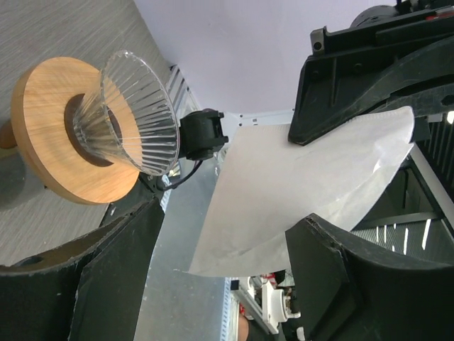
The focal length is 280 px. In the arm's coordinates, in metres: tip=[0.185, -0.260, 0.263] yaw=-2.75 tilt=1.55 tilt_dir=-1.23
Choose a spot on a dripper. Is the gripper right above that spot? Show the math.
Dripper: at (128, 114)
Spot straight below the gripper: left of the picture
Error right in the picture ≈ 0.011 m
Error up in the picture ≈ 0.128 m
Picture right, in the arm's axes = (cos(yaw), sin(yaw)) = (cos(-2.75), sin(-2.75)) = (-0.924, -0.382)
Picture up, in the arm's axes = (-sin(yaw), cos(yaw)) = (0.382, -0.924)
Move = error right × picture right + error up × picture up = 0.011 × (-0.924, -0.382) + 0.128 × (0.382, -0.924) = (0.039, -0.122) m
Target = tip + move = (0.185, -0.260) + (0.039, -0.122) = (0.224, -0.382) m
Length of the move = √(0.039² + (-0.122)²) = 0.128 m
Lined up (within 0.02 m)? 0.128 ≥ 0.02, so no
